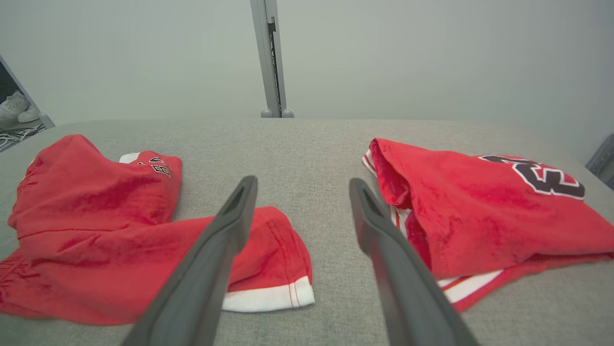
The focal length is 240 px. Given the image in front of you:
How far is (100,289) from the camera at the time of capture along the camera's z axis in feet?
0.569

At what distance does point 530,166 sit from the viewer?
236 mm

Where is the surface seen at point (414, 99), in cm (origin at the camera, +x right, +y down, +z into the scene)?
(31.3, -20.3, 67.1)

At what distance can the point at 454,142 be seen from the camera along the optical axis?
1.173ft

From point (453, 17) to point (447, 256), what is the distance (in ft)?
1.989

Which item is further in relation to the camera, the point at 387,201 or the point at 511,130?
the point at 511,130

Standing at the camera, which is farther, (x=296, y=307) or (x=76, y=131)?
(x=76, y=131)

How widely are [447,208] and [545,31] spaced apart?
0.654 metres

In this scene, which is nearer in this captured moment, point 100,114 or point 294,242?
point 294,242

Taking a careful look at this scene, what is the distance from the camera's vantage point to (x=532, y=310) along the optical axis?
0.171 meters

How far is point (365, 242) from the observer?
0.281ft

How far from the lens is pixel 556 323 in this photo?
0.534ft

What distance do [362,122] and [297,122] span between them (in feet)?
0.397

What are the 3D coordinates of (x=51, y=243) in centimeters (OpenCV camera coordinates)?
(-20.1, 5.9, 17.4)

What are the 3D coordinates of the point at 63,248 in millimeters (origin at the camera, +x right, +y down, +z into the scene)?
(-192, 63, 175)

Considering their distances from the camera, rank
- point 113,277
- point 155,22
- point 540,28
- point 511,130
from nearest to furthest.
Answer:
point 113,277
point 511,130
point 540,28
point 155,22

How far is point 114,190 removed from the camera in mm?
217

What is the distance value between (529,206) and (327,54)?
56.7 cm

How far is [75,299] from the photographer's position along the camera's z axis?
0.178 m

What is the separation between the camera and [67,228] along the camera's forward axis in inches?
7.36

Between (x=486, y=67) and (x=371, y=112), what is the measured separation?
0.309 m

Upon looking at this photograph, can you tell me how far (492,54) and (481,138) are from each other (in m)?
0.368

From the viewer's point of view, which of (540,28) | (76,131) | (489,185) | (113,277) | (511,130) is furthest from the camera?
(540,28)
